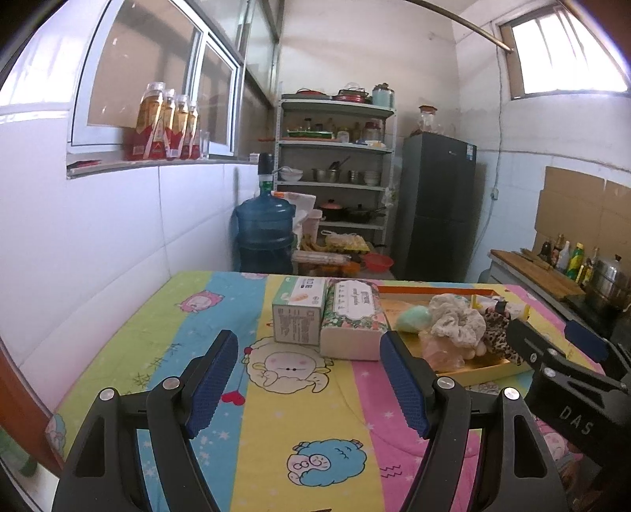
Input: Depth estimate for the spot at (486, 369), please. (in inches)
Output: Around 9.2 inches.
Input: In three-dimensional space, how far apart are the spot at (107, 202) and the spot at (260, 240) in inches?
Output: Around 30.9 inches.
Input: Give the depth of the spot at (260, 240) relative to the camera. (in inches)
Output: Around 42.1 inches.
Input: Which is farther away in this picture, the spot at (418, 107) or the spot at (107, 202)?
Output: The spot at (418, 107).
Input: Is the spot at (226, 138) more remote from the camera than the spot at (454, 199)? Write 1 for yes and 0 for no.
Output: 0
